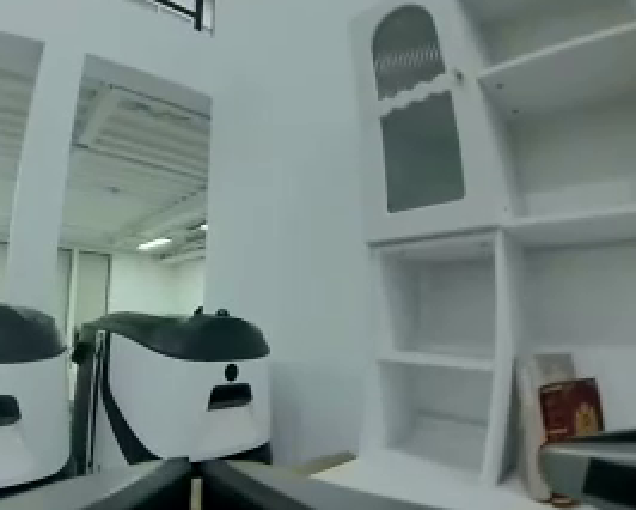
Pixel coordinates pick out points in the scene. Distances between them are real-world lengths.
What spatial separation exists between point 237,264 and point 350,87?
2.996 ft

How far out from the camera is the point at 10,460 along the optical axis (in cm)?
52.1

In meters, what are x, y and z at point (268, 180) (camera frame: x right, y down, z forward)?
(-0.210, -0.335, 1.617)

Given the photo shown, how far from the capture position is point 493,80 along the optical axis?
76.7 centimetres

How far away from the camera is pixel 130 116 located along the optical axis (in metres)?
2.499

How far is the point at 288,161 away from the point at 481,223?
38.85 inches

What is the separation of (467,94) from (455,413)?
752 millimetres

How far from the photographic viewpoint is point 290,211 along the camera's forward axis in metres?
1.498

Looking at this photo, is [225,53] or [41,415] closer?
[41,415]

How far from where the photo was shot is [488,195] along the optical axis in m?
0.722

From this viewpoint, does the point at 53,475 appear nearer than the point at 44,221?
Yes

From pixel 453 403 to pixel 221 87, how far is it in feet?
6.595

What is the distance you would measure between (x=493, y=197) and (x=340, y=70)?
0.932 m

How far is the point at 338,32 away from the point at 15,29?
1534 millimetres

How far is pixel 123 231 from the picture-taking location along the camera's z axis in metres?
4.781

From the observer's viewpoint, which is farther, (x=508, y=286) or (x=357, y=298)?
(x=357, y=298)

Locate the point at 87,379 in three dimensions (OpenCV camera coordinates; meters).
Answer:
(-0.760, 0.429, 1.003)

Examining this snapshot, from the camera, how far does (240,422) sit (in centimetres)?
102.4

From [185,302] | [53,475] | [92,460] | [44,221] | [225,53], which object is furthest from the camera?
[185,302]

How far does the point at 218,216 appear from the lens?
186.6cm

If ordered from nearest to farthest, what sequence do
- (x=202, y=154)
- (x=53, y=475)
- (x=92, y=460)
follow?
1. (x=53, y=475)
2. (x=92, y=460)
3. (x=202, y=154)

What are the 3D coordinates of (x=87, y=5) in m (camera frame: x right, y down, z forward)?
(-1.142, -1.423, 1.498)

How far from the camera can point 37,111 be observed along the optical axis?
4.203ft
